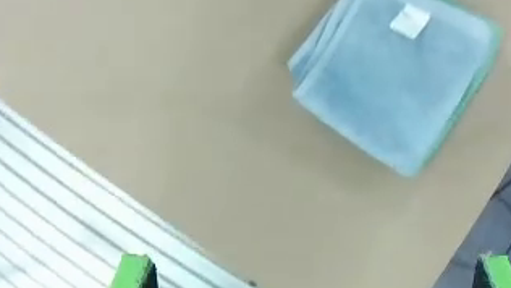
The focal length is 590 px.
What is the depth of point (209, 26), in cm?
65.9
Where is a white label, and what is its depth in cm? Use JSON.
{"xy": [409, 20], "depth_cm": 64.3}
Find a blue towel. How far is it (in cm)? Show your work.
Location: (388, 68)
Edges: (323, 17), (463, 109)
Size in the image = √((463 - 323)² + (109 - 17)²) = 168 px
True size ≈ 18.5 cm
Depth = focal length × true size / size in the image = 590 × 18.5 / 168 = 65.0 cm
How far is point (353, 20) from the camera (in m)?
0.635
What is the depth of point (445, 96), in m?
0.632
